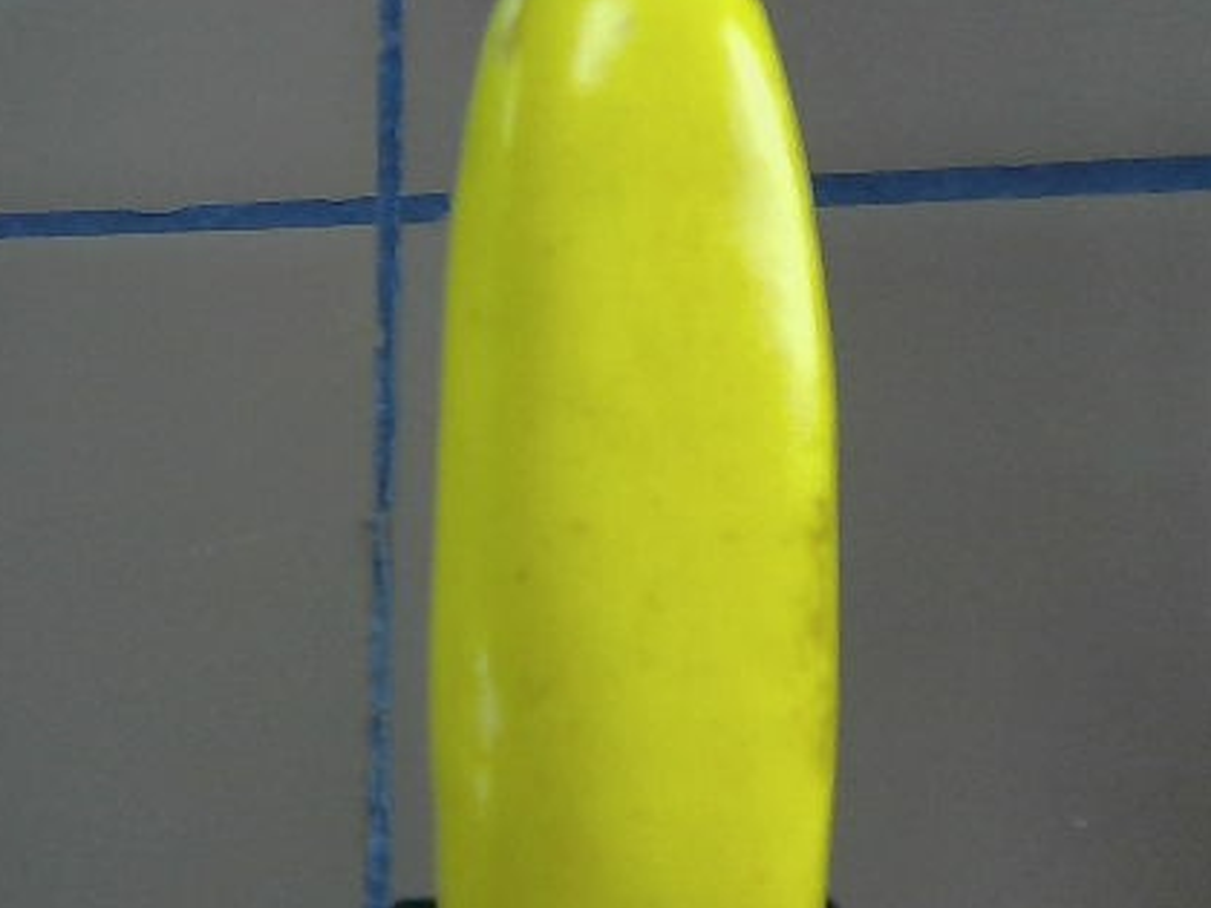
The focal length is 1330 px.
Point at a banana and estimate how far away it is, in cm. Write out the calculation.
Position in the image: (638, 543)
Endpoints: (442, 397), (831, 397)
Span in the image = 831 - 442 = 389 px
Actual span ≈ 3.3 cm
Distance = focal length * actual span / span in the image = 1330 * 3.3 / 389 = 11.3 cm
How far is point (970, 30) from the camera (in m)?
0.40
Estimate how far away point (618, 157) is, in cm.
11.1
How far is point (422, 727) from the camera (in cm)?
44.4
